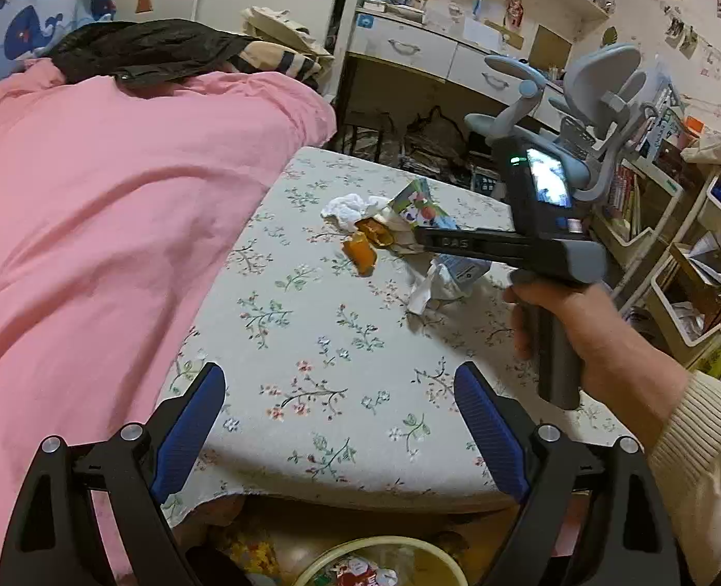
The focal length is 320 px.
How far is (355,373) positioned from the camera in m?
0.24

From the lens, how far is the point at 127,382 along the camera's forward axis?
16.4 centimetres

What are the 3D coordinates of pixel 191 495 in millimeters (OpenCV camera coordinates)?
(-124, 156, 182)

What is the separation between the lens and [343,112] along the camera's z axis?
1.50 metres

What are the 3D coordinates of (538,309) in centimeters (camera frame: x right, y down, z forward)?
(14.1, 1.4, 22.6)

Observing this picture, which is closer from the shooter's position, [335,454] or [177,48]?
[335,454]

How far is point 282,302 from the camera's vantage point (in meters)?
0.27

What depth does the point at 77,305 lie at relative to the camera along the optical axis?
15.5cm

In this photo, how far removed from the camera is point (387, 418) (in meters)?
0.22

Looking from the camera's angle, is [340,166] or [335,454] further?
[340,166]

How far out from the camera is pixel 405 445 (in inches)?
8.09

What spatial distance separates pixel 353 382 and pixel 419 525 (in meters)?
0.48

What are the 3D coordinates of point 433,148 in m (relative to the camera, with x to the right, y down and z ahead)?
(0.400, -0.766, 1.556)

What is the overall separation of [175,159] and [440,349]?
33.2 centimetres

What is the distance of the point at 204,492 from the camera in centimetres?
19.3

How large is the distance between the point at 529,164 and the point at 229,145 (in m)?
0.37

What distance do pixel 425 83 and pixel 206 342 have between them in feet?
5.95

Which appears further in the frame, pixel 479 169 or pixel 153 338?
pixel 479 169

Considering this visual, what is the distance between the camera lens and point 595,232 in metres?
0.93

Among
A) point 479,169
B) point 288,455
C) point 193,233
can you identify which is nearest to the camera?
point 288,455

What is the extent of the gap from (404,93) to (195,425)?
188.2 cm

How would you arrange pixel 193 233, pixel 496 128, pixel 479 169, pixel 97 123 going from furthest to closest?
1. pixel 479 169
2. pixel 496 128
3. pixel 97 123
4. pixel 193 233

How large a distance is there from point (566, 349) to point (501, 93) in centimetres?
133.5
